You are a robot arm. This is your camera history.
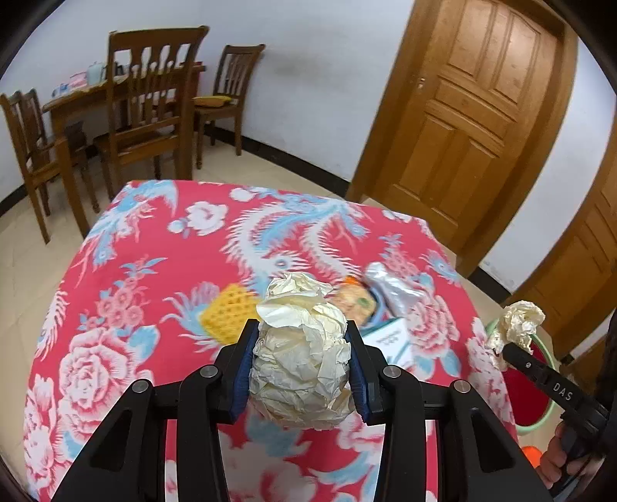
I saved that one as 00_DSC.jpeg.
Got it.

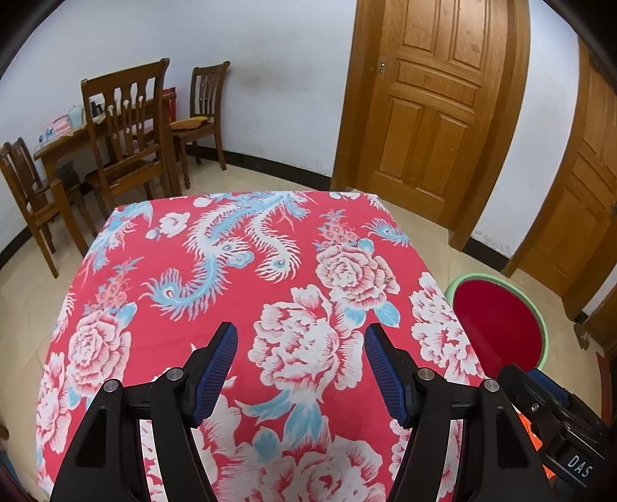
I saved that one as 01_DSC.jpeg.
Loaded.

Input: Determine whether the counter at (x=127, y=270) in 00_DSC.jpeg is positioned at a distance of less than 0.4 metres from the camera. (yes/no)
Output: Yes
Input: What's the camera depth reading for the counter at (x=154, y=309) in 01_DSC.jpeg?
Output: 0.243 metres
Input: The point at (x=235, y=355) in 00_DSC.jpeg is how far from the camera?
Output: 0.084 metres
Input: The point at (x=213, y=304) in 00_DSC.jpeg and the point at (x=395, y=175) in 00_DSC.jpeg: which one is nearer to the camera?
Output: The point at (x=213, y=304) in 00_DSC.jpeg
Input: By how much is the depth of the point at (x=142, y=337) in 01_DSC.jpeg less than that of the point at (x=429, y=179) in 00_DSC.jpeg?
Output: 1.114 metres
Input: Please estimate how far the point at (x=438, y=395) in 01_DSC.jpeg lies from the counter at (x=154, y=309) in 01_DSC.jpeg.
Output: 0.289 metres
